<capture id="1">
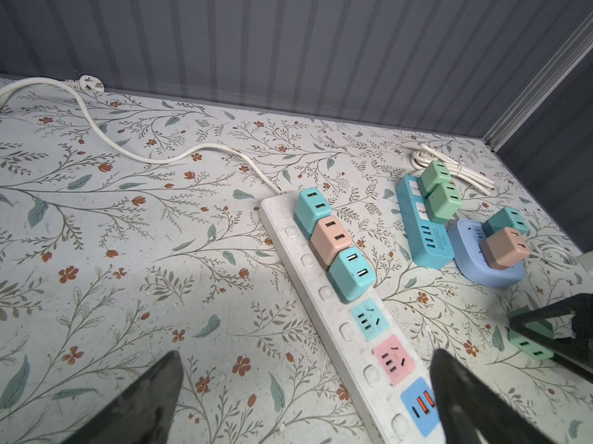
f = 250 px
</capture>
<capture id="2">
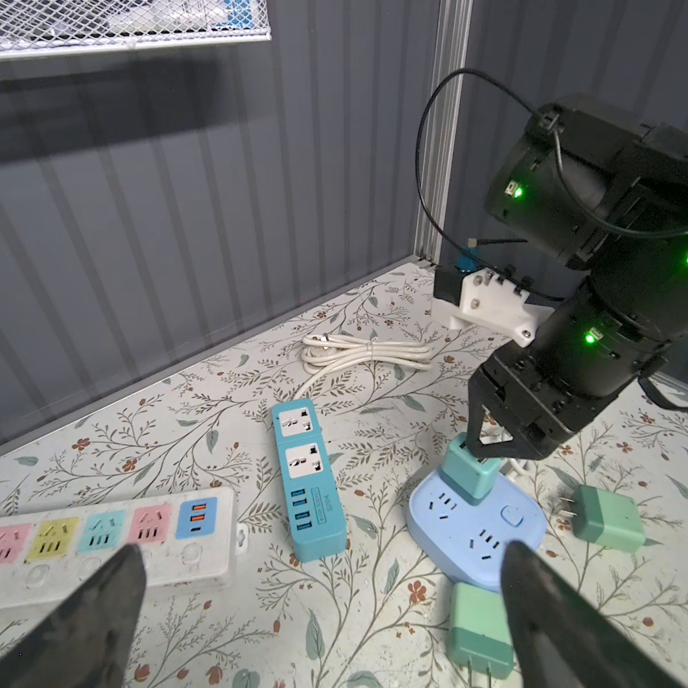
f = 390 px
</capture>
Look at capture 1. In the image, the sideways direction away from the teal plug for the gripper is left.
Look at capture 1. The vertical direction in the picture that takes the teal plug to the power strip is down.
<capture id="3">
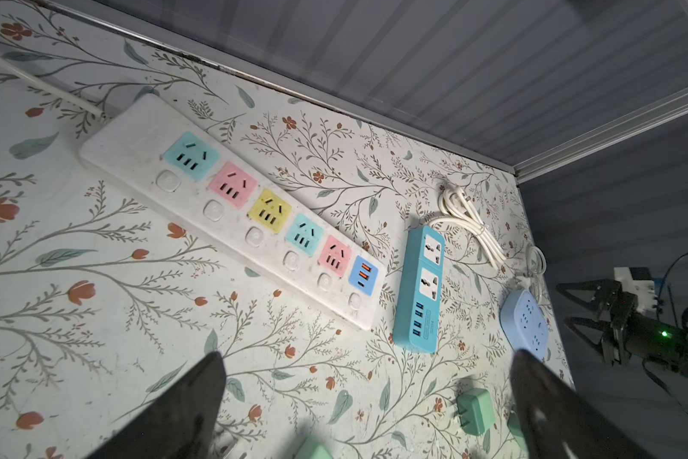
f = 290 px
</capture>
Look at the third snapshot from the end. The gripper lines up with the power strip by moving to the right.
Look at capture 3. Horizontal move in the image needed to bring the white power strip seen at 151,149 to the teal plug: right.
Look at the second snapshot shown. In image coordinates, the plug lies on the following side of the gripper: right.
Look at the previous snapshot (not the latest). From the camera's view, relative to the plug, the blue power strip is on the left.
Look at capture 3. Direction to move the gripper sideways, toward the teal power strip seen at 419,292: right.
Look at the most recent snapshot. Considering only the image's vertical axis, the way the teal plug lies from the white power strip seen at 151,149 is down.
